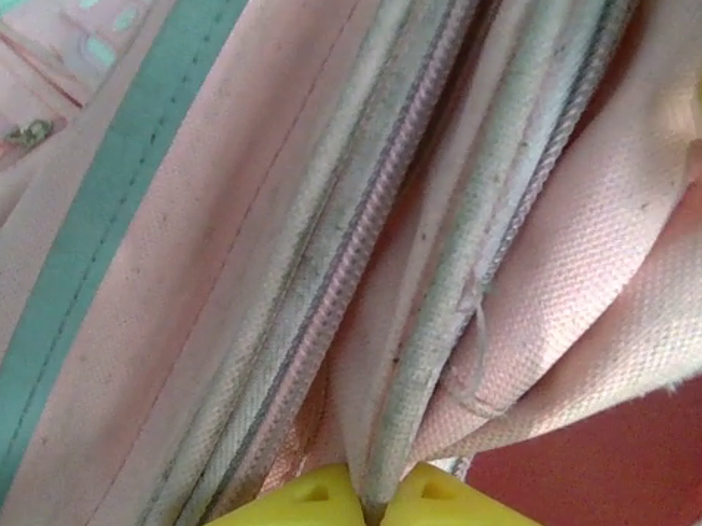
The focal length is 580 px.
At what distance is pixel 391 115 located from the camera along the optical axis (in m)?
0.080

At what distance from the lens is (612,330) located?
0.071 metres

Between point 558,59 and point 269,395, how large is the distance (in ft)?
0.195

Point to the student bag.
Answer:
(199,223)

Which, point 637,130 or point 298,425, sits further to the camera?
point 298,425

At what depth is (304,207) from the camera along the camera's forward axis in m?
0.083

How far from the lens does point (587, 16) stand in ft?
0.233

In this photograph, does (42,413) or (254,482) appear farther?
(42,413)

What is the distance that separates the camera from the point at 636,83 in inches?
2.74

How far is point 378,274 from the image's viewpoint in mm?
85

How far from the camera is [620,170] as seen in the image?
2.70 inches

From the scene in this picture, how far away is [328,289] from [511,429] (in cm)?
3.2

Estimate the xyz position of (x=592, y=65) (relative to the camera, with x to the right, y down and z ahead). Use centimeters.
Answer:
(3.0, -2.5, 7.2)

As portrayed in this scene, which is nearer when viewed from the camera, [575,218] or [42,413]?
[575,218]

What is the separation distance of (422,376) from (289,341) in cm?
2.0

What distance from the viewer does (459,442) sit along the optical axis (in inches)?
3.19

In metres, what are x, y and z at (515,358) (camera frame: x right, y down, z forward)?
(0.021, 0.012, 0.073)
